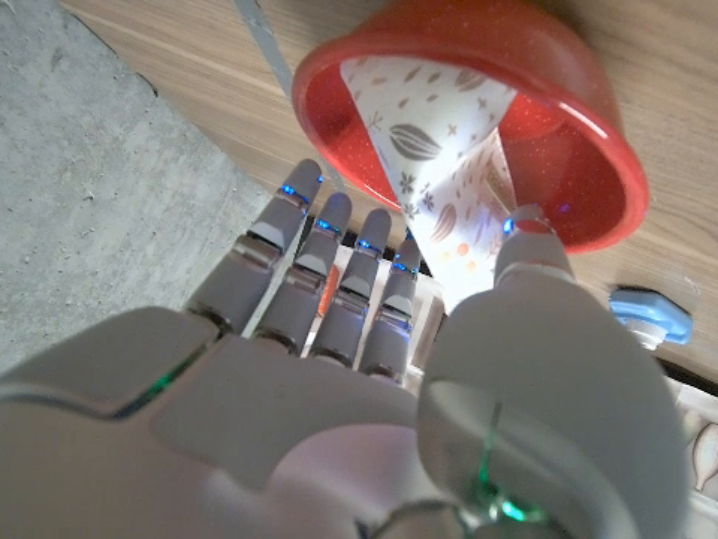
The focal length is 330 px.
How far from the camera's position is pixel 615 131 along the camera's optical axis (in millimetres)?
89

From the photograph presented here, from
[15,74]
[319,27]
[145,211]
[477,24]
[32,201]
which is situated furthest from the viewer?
[145,211]

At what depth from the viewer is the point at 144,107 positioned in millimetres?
424

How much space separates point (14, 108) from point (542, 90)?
1.386ft

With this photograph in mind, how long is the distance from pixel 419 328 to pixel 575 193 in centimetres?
55.5

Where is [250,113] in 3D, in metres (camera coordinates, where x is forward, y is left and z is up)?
(0.355, 0.109, 0.148)

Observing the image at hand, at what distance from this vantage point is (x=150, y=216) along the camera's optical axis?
1.616 feet

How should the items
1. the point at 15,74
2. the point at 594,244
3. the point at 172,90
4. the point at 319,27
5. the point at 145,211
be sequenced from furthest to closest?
the point at 145,211
the point at 172,90
the point at 15,74
the point at 319,27
the point at 594,244

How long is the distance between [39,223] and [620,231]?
1.614 ft

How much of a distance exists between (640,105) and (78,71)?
0.458 meters

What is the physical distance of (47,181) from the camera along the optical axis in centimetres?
36.0

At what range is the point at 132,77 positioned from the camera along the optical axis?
15.63 inches

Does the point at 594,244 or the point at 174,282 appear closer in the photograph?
the point at 594,244

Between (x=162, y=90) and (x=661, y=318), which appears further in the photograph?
(x=162, y=90)

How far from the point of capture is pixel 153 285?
1.791 ft

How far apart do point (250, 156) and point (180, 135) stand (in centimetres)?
9.1

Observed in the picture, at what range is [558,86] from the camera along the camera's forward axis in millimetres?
85

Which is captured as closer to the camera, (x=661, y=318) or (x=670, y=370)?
(x=661, y=318)

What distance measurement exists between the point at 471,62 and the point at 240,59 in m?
0.229

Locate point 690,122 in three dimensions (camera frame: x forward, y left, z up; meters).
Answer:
(0.132, -0.143, 0.059)

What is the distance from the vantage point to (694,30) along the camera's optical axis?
10.2 centimetres

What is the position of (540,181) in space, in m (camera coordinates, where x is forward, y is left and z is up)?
(0.180, -0.103, 0.046)

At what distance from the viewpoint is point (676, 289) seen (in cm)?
28.8
